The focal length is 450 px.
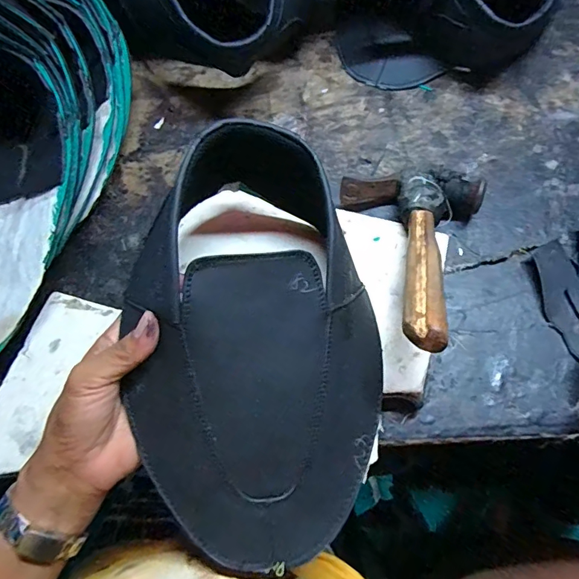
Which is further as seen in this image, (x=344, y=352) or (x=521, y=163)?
(x=521, y=163)

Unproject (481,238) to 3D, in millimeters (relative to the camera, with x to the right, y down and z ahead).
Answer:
(166, -45, 392)

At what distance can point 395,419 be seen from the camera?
1.113 ft

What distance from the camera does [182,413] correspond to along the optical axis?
0.926 feet

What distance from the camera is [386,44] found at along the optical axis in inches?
18.40

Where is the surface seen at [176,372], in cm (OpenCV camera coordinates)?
(-6.9, 5.0, 27.7)

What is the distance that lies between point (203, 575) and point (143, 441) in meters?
0.093

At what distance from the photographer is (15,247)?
0.339 m

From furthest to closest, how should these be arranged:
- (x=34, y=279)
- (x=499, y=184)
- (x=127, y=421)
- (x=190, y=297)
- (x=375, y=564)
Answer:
(x=375, y=564)
(x=499, y=184)
(x=34, y=279)
(x=127, y=421)
(x=190, y=297)

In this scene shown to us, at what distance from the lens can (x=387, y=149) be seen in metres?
0.431

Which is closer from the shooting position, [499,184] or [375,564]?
[499,184]

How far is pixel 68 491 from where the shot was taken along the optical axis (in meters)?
0.283

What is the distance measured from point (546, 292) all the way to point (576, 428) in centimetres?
10.2

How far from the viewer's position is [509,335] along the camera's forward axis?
36.0 cm

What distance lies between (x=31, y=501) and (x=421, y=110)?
1.494 ft

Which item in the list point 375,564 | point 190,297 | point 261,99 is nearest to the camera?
point 190,297

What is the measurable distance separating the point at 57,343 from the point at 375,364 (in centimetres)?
24.2

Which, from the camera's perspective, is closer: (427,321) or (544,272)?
(427,321)

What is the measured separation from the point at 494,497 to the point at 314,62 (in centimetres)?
67.5

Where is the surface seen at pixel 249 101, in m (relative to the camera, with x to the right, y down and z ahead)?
(-0.043, -0.199, 0.461)

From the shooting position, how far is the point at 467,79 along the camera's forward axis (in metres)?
0.455

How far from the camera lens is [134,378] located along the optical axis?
0.287 m

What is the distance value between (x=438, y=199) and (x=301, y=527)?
0.251 meters
